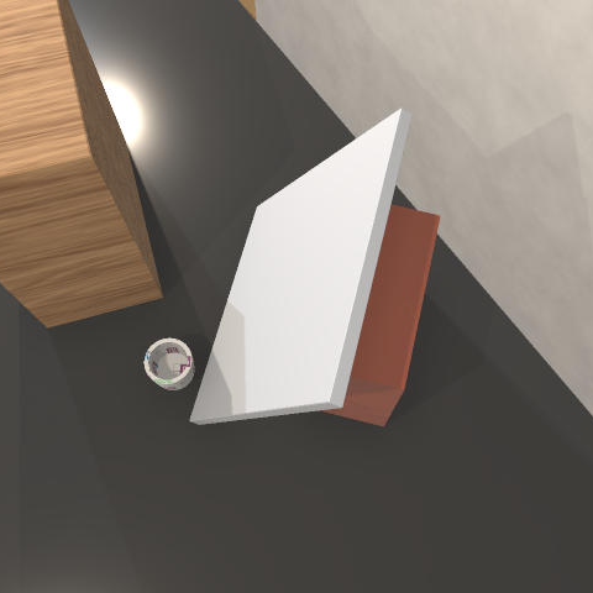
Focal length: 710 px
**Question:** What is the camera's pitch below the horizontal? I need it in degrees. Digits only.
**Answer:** 69

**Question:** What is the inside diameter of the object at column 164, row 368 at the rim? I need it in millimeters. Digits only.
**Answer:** 27

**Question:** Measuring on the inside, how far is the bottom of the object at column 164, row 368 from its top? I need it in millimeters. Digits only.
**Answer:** 21

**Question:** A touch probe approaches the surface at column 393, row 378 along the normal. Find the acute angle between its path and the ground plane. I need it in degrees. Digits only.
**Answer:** 89

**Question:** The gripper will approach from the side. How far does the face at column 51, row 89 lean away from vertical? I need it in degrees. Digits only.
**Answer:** 90

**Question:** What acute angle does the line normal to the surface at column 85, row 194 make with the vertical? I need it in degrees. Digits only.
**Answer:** 90

